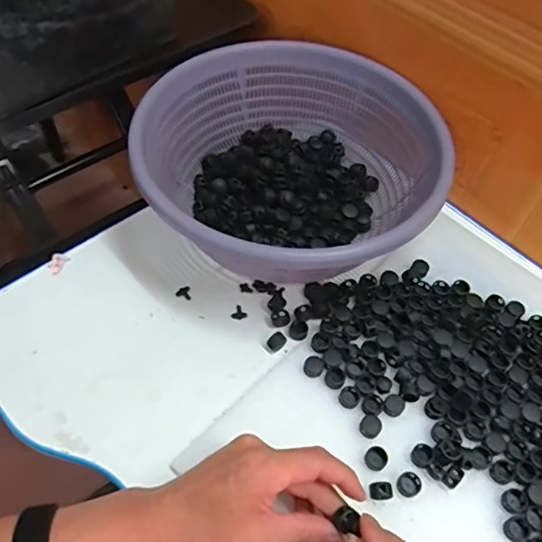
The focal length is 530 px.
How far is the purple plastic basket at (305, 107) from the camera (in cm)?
53.4
